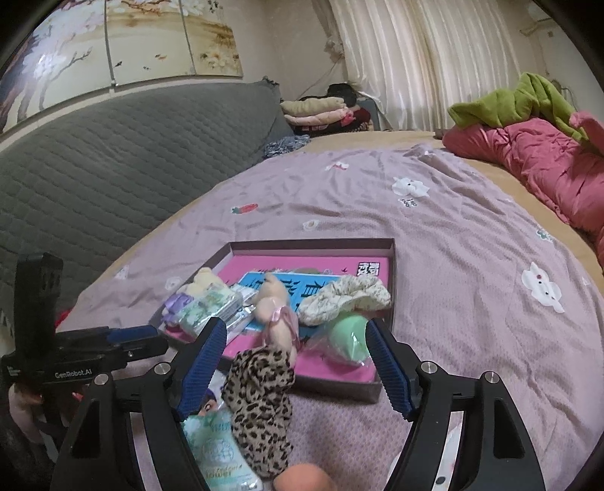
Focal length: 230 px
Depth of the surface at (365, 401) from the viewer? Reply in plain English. Along the camera's viewing axis, the surface at (365, 401) is 16.6cm out.
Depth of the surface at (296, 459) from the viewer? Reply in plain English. Along the camera's viewing axis, the surface at (296, 459) is 14.0cm out.
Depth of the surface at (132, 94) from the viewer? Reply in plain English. Along the camera's viewing axis, the surface at (132, 94) is 58.2cm out.
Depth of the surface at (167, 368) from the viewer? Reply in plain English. Along the camera's viewing axis, the surface at (167, 368) is 7.2cm out.
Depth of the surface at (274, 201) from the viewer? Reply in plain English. Along the camera's viewing axis, the surface at (274, 201) is 59.8cm out.
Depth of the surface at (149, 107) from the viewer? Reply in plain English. Along the camera's viewing axis, the surface at (149, 107) is 64.5cm out.
